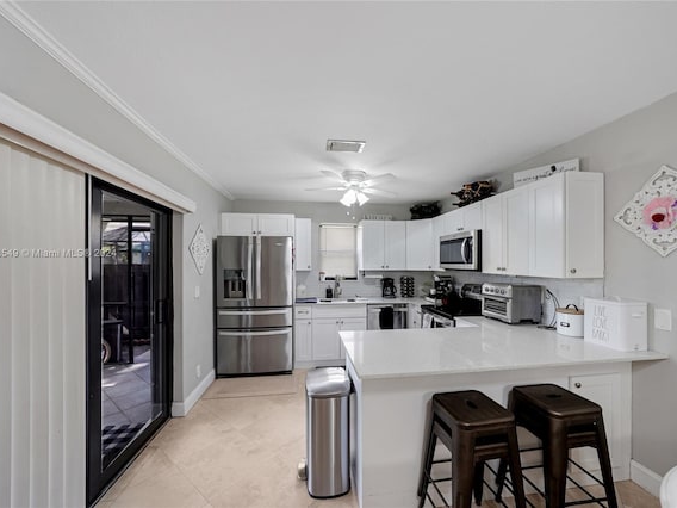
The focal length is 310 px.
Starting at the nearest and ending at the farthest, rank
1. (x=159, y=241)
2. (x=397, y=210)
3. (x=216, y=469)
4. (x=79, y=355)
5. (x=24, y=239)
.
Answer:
(x=24, y=239) < (x=79, y=355) < (x=216, y=469) < (x=159, y=241) < (x=397, y=210)

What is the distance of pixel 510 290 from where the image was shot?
2.81m

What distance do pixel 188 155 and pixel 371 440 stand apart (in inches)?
110

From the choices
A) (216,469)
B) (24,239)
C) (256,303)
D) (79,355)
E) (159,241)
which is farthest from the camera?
(256,303)

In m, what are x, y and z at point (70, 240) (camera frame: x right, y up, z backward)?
(-1.40, 0.07, -1.65)

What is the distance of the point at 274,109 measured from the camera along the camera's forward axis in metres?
2.03

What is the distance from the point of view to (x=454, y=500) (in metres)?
1.46

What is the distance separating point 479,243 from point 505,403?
6.14 ft

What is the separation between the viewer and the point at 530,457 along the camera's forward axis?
1.97m

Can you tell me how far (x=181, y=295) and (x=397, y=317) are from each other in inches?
114

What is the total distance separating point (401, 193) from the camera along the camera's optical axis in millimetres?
4474

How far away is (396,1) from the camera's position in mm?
1170

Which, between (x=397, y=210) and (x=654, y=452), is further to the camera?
(x=397, y=210)

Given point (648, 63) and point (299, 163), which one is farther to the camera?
point (299, 163)

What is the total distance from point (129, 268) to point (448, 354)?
2.43 meters

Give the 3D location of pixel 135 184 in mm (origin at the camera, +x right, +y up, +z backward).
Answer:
(-1335, 460, -2068)

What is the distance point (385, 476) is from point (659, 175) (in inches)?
98.3

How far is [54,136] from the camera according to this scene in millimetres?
1404

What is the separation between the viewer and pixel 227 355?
4020 mm

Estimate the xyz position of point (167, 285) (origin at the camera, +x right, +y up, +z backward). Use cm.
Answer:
(-164, -30, -301)

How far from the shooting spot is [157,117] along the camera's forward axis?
7.11ft

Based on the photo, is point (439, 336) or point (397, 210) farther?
point (397, 210)

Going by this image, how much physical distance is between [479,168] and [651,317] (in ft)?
6.42
